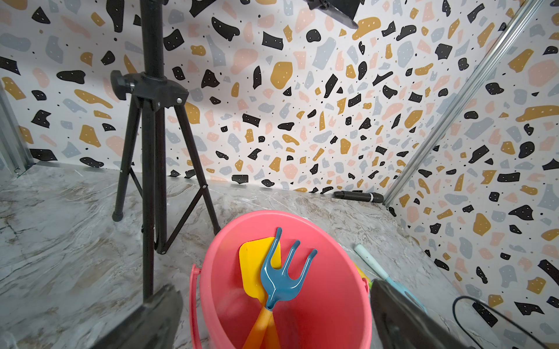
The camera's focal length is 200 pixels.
Check: the yellow shovel at <251, 265> lies to the left of the end effector? Answer yes or no.
=> yes
Forward distance along the tool axis, fingertips to the blue rake at <281, 275> (cm)?
=> about 15.4 centimeters
Along the tool's pointing axis, how far past the tip is the yellow shovel at <251, 265> (cm)?
=> about 16.1 centimeters
How far to the left or right of where the gripper is pointing is the blue rake at <281, 275> (cm)?
=> right by 0.9 centimeters
